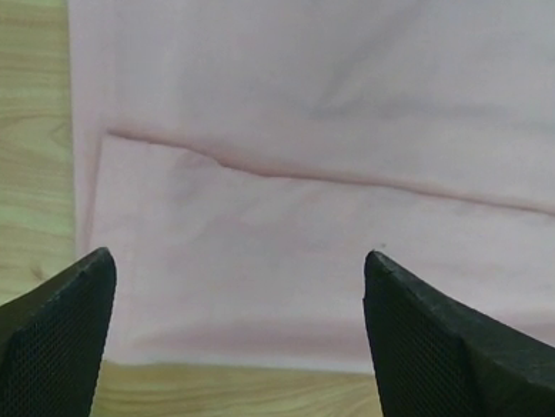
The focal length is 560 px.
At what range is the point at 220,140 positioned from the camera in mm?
303

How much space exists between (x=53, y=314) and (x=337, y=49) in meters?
0.24

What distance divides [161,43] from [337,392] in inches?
8.91

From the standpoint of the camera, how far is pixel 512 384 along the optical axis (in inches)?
2.77

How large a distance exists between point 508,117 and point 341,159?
9.7 centimetres

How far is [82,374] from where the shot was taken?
0.12 meters

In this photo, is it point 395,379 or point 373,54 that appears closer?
point 395,379

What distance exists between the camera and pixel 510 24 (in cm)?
30.7

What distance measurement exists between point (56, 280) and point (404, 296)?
2.86 inches

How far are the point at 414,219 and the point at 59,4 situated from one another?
22.7cm

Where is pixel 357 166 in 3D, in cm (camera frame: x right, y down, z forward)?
(4.4, -2.4, 31.4)

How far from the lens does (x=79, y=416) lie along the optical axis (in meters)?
0.12

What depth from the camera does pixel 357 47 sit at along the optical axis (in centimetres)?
30.1

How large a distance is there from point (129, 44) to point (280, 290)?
16.0cm

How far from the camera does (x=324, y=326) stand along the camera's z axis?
33.1 centimetres

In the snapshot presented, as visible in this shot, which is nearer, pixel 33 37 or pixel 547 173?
pixel 33 37

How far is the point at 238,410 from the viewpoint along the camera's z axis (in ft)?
1.10

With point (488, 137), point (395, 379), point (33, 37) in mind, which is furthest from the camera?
point (488, 137)

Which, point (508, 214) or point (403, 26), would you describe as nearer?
point (403, 26)

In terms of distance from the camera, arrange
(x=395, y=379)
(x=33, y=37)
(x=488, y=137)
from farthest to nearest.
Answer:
(x=488, y=137) → (x=33, y=37) → (x=395, y=379)

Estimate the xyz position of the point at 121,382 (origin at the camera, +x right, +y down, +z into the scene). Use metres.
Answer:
(-0.092, 0.102, 0.325)

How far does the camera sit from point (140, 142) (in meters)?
0.30

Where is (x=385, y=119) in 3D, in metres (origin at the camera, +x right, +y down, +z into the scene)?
(0.059, -0.049, 0.310)
